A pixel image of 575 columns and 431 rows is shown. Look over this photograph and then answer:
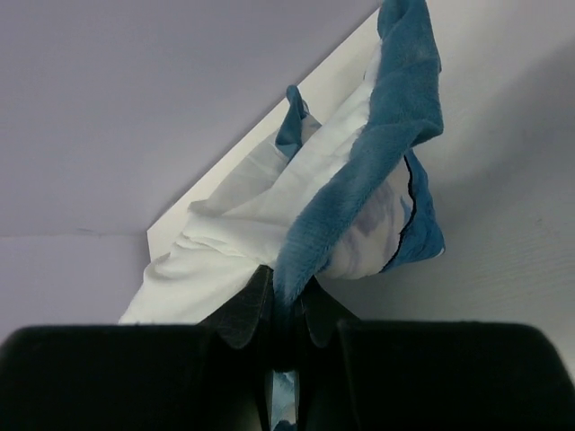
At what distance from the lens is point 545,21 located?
34.8 centimetres

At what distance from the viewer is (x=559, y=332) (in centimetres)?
32.2

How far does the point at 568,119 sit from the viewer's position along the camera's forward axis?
33.0 centimetres

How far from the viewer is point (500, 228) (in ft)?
1.199

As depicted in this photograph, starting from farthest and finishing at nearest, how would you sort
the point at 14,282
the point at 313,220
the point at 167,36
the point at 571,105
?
the point at 14,282
the point at 167,36
the point at 571,105
the point at 313,220

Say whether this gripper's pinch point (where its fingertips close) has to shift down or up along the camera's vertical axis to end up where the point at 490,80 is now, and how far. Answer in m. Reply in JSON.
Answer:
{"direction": "up", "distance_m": 0.165}

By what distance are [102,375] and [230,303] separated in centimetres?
6.3

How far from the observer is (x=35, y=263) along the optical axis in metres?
0.877

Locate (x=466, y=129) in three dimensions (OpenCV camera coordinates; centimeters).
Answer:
(20.4, -9.5, 39.6)

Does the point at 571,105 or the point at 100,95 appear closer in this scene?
the point at 571,105

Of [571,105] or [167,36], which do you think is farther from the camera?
[167,36]

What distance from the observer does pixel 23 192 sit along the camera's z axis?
74.2 cm

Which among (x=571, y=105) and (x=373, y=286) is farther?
(x=373, y=286)

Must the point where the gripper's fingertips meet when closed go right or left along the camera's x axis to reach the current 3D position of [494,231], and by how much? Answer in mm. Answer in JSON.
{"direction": "right", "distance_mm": 223}

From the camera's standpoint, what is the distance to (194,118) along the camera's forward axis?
0.648 metres

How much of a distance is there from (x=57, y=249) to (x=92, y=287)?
134 mm

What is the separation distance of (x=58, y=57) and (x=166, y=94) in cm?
15.4

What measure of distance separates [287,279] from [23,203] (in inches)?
35.16

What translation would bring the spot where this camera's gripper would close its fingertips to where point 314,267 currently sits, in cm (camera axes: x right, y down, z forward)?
(1.3, -0.1, -3.1)

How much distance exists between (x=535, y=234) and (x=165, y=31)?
0.493 meters

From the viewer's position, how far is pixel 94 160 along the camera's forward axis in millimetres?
694

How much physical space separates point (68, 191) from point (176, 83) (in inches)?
16.62

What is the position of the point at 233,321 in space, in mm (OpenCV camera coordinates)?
(-12, 24, 80)

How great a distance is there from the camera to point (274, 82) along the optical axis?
605 millimetres

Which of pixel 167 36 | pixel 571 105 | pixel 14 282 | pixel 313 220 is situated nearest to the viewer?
pixel 313 220

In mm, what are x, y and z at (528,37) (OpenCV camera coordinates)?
(248, -181, 357)

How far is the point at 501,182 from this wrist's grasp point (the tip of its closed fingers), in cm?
32.1
